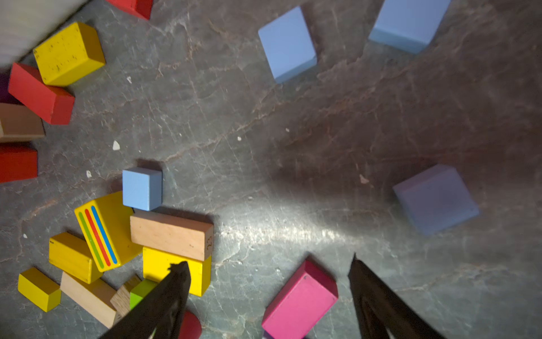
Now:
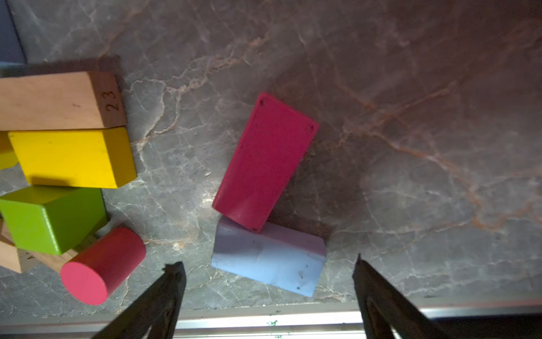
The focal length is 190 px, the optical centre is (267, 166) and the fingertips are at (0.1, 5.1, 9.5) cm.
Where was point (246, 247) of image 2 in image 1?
out of view
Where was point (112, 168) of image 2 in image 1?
[201, 285]
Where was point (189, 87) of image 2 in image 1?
[258, 243]
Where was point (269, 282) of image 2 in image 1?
out of view
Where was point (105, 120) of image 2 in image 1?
[205, 256]
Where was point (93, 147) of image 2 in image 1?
[194, 270]
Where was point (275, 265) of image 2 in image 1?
out of view
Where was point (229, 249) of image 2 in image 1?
out of view
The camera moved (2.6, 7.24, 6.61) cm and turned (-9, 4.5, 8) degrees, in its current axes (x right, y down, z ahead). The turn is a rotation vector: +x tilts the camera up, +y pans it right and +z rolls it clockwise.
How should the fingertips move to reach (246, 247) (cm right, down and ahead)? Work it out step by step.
Same point in image 1: out of view, so can't triangulate
Depth by eye ≈ 10.4 cm
Right of the camera ≈ -1.1 cm
Down from the camera ≈ 4.1 cm
From the fingertips = (right, down, depth) - fingertips = (-1.1, 4.1, 10.4) - (0.1, 5.1, 9.5) = (-1.2, -1.0, 0.9) cm
Would closing now pinch that exact spot? maybe
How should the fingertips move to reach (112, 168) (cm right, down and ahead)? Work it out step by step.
Same point in image 1: (201, 285)
Lens distortion: small
Without the rotation = (201, 285) rotated by (9, -4.5, -8) degrees = (205, 258)
Shift in x = 205 - 112 = 93 px
Pixels from centre = 205 - 267 = -62 px
Depth = (focal length × move right - pixels from centre × move ahead) / shift = (190 × 2.6 - (-62) × 6.61) / 93 = (494 - (-409.82)) / 93 = 903.82 / 93 = 9.7 cm
Right of the camera = (x - centre x) × depth / focal length = (112 - 267) × 9.7 / 190 = -7.9 cm
Down from the camera = (y - centre y) × depth / focal length = (168 - 166) × 9.7 / 190 = 0.1 cm
From the fingertips = (right, down, depth) - fingertips = (-7.9, 0.1, 9.7) - (0.1, 5.1, 9.5) = (-8.0, -5.0, 0.2) cm
Would closing now pinch that exact spot? no
